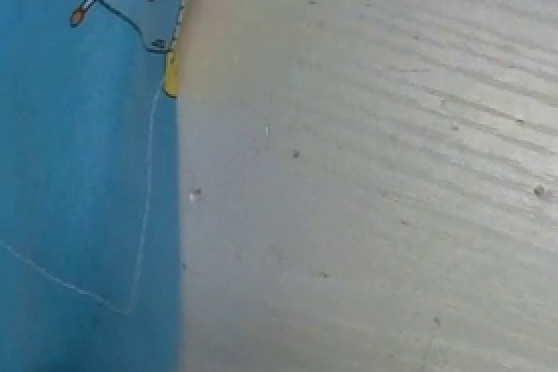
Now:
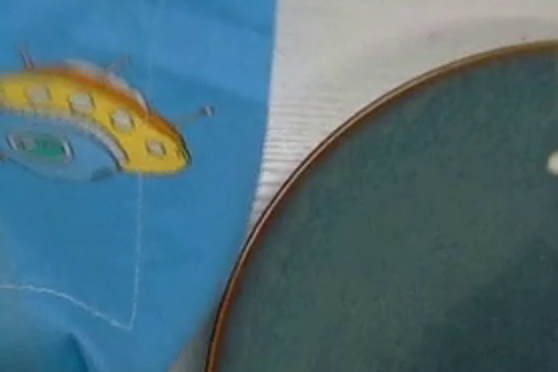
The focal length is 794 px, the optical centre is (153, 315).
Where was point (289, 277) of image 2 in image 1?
out of view
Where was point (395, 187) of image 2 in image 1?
out of view
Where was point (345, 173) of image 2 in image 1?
out of view
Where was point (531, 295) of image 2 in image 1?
out of view
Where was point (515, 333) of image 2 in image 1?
out of view
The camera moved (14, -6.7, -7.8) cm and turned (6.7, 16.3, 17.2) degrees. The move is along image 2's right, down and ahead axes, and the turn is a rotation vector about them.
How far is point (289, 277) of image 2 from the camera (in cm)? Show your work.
In image 1: out of view, so can't triangulate
Depth by eye ≈ 22.3 cm
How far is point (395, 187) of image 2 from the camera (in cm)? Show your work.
In image 1: out of view, so can't triangulate
Depth by eye ≈ 22.6 cm
